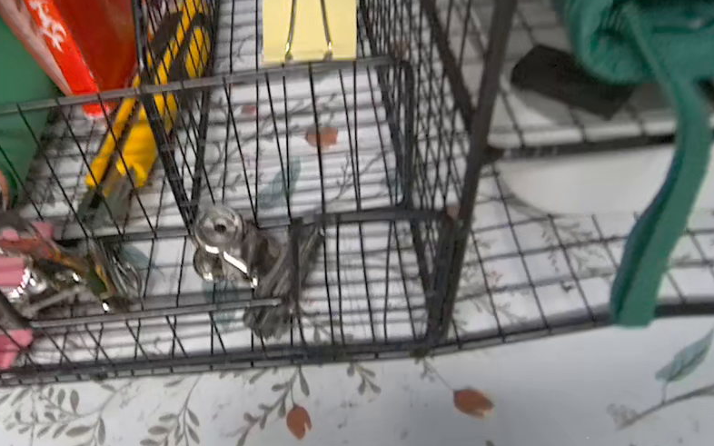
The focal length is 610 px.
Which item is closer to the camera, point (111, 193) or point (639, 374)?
point (639, 374)

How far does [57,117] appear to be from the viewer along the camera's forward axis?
0.29 metres

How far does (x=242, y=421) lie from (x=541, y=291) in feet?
0.39

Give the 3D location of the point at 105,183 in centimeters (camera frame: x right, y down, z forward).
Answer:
(-11.0, -1.6, 25.0)

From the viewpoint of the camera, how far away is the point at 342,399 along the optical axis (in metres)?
0.21

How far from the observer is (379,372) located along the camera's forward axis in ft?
0.72

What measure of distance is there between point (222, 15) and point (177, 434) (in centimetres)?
23.8

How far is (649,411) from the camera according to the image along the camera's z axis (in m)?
0.21

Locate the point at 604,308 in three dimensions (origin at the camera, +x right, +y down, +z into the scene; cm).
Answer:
(8.6, 2.8, 23.5)

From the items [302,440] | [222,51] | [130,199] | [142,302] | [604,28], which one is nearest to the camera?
[604,28]

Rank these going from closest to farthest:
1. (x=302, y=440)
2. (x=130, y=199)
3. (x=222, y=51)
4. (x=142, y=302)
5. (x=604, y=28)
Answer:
1. (x=604, y=28)
2. (x=302, y=440)
3. (x=142, y=302)
4. (x=130, y=199)
5. (x=222, y=51)

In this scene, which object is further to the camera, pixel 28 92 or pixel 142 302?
pixel 28 92

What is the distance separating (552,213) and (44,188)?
8.76 inches

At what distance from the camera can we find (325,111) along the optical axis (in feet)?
0.99

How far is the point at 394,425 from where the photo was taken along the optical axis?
209 mm

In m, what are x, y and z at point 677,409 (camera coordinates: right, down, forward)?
(0.099, 0.055, 0.215)

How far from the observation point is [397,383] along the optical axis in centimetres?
21.8

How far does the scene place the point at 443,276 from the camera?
0.20 m

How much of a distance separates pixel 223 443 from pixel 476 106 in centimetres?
13.2

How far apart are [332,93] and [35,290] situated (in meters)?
0.17

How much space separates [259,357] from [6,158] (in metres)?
0.12

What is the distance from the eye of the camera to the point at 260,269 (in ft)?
0.76
